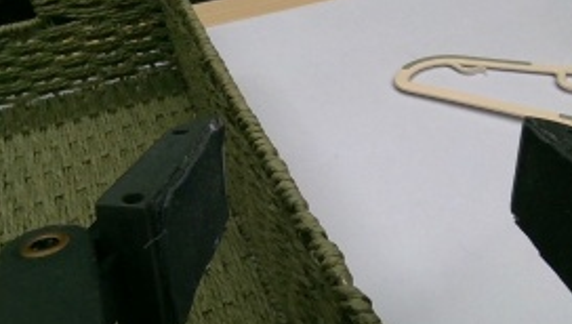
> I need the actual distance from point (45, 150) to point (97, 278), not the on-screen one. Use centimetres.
31.7 centimetres
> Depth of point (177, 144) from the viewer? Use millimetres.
95 millimetres
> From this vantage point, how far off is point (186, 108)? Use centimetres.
37.1 centimetres
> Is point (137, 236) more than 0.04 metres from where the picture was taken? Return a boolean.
True
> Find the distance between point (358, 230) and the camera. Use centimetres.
28.2 centimetres
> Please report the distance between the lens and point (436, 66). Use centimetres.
40.5 centimetres
